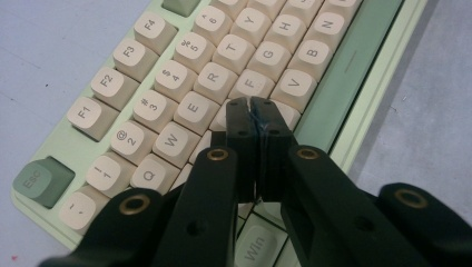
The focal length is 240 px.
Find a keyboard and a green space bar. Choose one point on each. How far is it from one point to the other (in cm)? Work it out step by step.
Keyboard: pixel (307, 53), depth ≈ 11.8 cm
Green space bar: pixel (320, 125), depth ≈ 10.8 cm
Difference across the image ≈ 3.5 cm
Depth difference = 11.8 − 10.8 = 1.0 cm
Total distance = √(difference across the image² + depth difference²) = √(3.5² + 1.0²) = 3.6 cm
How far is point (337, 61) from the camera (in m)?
0.116
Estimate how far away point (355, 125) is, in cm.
11.3
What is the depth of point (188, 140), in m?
0.114
